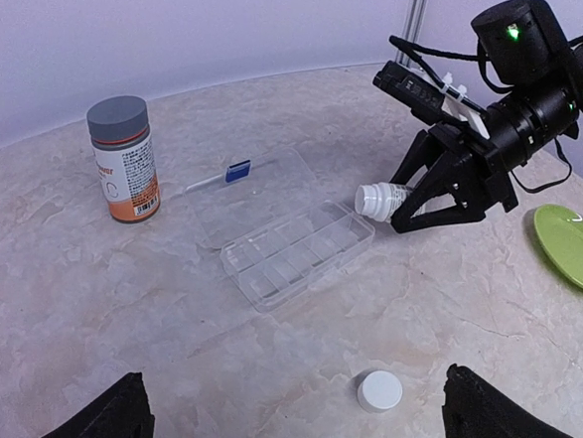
closer to camera (the spot at [232, 337] vs the spot at [161, 153]): The spot at [232, 337].
distance between the spot at [452, 400] and the spot at [232, 337]: 18.1 cm.
line length the spot at [461, 68] to the spot at [161, 153]: 70.8 cm.
farthest of the spot at [522, 384] and the spot at [452, 400]: The spot at [522, 384].
distance from camera to the spot at [102, 58]: 43.6 cm.
depth reading for the spot at [313, 62]: 68.2 cm.
